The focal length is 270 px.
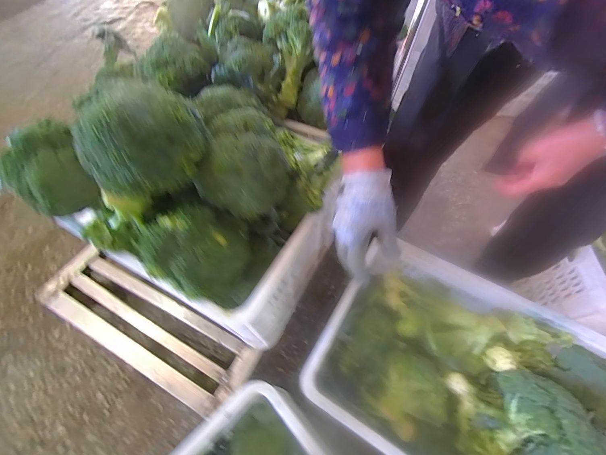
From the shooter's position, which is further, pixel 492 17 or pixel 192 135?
pixel 192 135

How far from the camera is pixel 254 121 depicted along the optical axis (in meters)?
0.362

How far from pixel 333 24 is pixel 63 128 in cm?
40.7

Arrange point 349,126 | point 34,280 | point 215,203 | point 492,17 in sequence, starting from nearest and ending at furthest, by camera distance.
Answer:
point 492,17
point 349,126
point 215,203
point 34,280

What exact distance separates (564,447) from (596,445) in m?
0.038

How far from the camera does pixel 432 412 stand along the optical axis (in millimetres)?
511

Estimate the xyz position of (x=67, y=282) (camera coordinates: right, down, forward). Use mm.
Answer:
(-610, 143, 696)

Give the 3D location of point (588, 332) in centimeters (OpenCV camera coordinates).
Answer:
(53.6, 19.7, 50.5)

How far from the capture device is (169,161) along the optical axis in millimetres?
308

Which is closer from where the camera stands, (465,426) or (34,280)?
(465,426)

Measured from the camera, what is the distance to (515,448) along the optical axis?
45.0 centimetres

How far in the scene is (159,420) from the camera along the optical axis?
2.186 ft

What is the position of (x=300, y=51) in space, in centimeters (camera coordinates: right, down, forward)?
(-0.4, -33.0, 50.4)

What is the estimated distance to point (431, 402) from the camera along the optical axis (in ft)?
1.690

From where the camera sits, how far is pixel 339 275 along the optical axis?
0.849 meters

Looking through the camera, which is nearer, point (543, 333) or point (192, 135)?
point (192, 135)

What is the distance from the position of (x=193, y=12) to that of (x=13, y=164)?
0.465 m

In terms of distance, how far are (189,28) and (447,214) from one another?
968 millimetres

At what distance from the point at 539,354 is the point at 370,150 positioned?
543 millimetres

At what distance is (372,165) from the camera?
331 mm

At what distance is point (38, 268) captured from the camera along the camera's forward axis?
92.8 cm

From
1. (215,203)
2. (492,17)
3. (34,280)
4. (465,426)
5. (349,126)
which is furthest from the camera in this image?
(34,280)

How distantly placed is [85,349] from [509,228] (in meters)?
1.216
